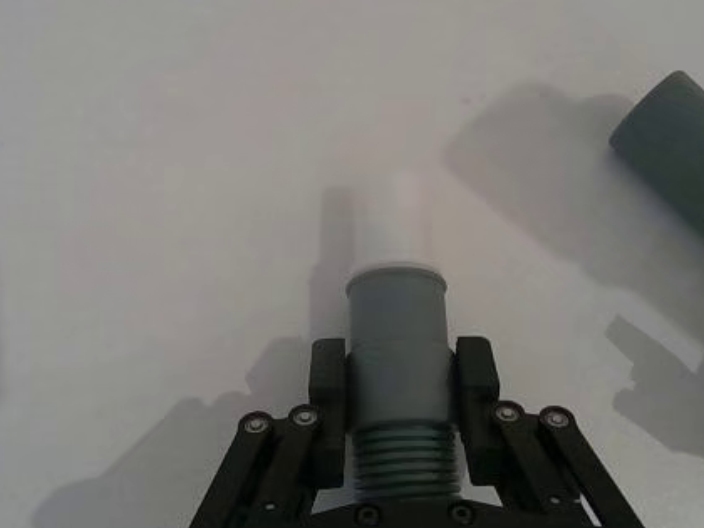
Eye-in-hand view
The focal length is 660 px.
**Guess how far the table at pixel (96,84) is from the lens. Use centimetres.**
About 18.9 centimetres from the camera.

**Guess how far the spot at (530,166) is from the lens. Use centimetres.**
About 20.6 centimetres from the camera.

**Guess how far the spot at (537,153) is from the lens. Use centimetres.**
About 20.8 centimetres from the camera.

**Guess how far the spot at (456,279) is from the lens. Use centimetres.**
About 19.0 centimetres from the camera.

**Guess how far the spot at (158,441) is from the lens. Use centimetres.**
About 16.4 centimetres from the camera.

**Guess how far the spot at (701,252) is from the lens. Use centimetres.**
About 20.9 centimetres from the camera.

